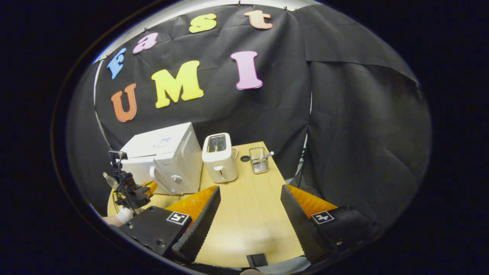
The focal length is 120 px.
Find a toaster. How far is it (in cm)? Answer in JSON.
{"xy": [221, 158], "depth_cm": 47.5}
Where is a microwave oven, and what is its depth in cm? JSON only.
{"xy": [164, 157], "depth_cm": 34.3}
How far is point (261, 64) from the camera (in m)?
0.647
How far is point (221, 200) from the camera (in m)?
0.450
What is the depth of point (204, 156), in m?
0.492
